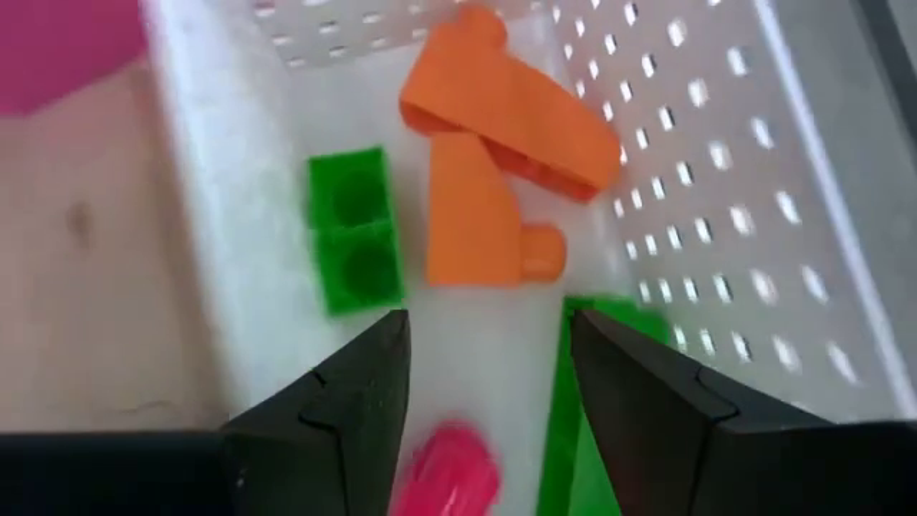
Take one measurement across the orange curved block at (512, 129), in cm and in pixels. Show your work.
True size ≈ 9.7 cm
Edges: (426, 45), (585, 200)
Size in pixels = √((585 - 426)² + (200 - 45)²) = 222 px
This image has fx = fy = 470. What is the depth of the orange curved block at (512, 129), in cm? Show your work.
Distance from the camera = focal length · true size / size in pixels = 470 · 9.7 / 222 = 20.5 cm
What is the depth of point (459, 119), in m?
0.196
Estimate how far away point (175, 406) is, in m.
0.214
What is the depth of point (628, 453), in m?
0.079
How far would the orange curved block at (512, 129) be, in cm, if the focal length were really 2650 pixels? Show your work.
Distance from the camera = focal length · true size / size in pixels = 2650 · 9.7 / 222 = 115.8 cm
